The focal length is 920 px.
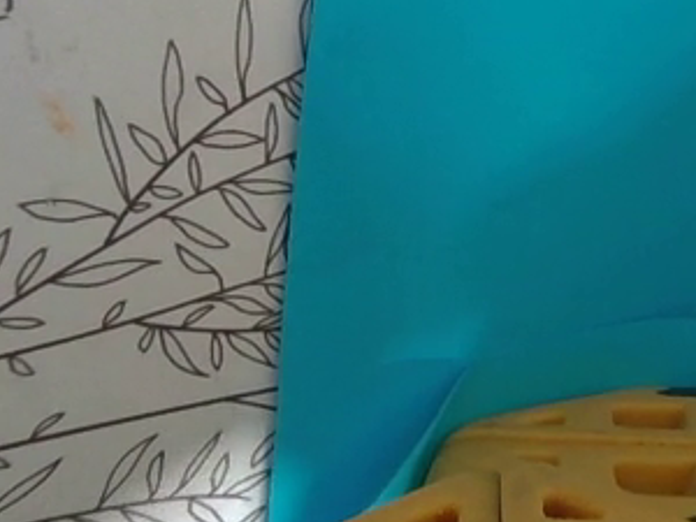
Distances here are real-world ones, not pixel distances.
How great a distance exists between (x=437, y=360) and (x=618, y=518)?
0.040 m

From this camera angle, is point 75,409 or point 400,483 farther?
point 400,483

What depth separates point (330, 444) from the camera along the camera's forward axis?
0.110 m

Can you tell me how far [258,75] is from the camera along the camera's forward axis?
0.289 feet

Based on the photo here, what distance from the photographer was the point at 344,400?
0.356 feet

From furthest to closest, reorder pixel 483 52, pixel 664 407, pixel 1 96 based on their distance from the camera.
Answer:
pixel 664 407 → pixel 483 52 → pixel 1 96

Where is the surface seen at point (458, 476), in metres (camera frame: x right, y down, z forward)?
(0.011, 0.021, 0.089)

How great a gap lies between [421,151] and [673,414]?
56 millimetres

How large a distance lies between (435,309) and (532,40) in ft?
0.111

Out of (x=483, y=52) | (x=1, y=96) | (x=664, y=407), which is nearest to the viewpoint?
(x=1, y=96)

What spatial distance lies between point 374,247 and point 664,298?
0.053 meters

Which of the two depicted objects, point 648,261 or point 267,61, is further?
point 648,261

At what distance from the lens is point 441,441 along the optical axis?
11.9 centimetres

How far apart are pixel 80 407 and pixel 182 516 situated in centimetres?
1.9

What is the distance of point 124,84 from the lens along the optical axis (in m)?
0.082

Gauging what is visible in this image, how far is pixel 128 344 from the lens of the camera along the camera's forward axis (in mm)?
92

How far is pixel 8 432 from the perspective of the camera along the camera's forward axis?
3.52 inches

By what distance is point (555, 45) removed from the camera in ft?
0.343

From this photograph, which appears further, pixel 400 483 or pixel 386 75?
pixel 400 483

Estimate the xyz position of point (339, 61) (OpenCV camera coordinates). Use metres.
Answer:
(-0.001, -0.020, 0.092)

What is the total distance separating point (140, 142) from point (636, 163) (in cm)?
6.6

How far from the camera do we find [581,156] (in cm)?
11.3

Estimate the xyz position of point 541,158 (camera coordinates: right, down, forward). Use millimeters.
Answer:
(24, -13, 110)
